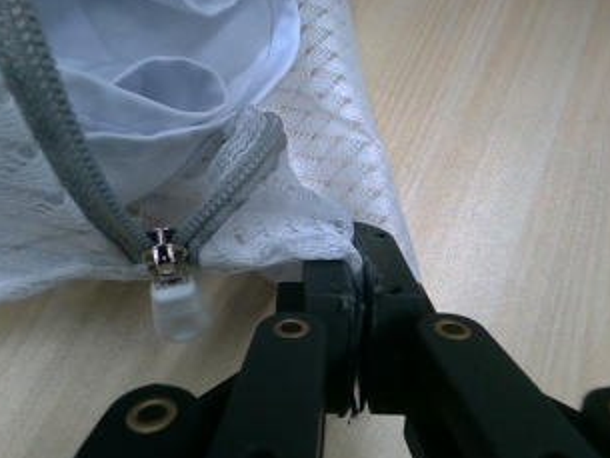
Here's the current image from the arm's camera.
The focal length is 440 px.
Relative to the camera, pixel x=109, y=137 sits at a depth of 8.5 cm.
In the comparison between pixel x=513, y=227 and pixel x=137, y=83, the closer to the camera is pixel x=137, y=83.
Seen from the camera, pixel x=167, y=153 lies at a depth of 9.1 cm.
